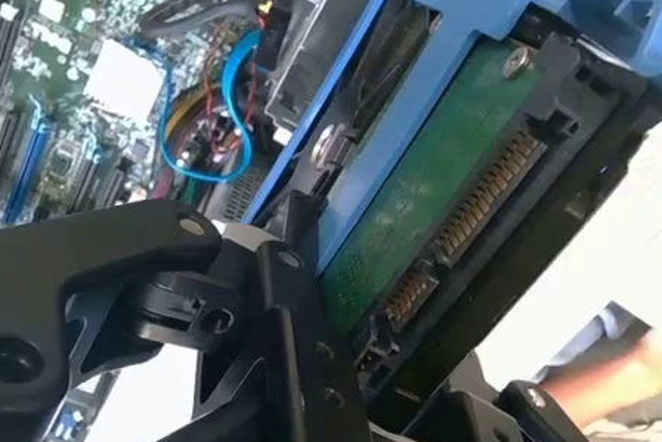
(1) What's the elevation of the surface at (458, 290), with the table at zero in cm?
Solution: about 33.8 centimetres
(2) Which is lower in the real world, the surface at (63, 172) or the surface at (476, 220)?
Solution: the surface at (63, 172)
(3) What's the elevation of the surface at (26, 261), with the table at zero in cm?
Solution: about 35.2 centimetres
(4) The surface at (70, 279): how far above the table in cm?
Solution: about 35.2 centimetres
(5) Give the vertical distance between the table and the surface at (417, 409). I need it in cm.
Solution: about 34.0 centimetres
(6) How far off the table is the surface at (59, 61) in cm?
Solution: about 0.0 centimetres
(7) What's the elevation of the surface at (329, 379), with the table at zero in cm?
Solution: about 35.7 centimetres
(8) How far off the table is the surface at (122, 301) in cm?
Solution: about 33.9 centimetres
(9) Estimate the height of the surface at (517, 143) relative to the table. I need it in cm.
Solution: about 33.2 centimetres
